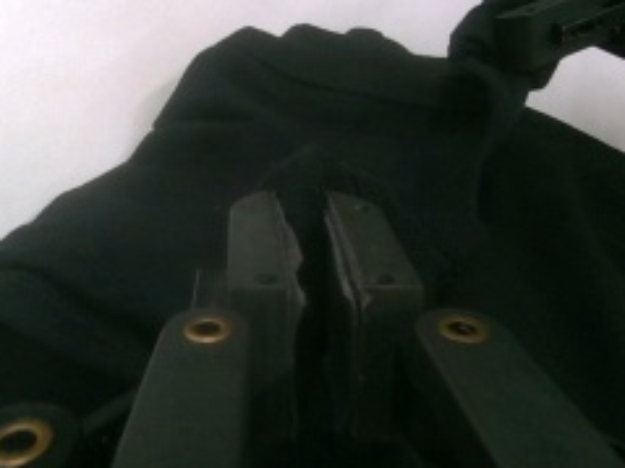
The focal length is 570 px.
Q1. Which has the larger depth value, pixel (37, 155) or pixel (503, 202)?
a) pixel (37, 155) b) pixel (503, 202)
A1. b

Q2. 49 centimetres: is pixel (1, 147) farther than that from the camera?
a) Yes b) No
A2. b

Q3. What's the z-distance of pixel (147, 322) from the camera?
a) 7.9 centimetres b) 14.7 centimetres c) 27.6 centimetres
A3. b

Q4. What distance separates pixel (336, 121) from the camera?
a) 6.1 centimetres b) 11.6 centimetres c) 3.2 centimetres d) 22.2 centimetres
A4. d

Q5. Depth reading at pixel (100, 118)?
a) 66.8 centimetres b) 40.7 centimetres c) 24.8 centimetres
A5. c

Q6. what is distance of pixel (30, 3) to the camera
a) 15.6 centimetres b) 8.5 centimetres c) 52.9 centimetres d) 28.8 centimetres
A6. d

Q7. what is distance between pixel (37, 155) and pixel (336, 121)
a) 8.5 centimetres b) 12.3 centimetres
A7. b

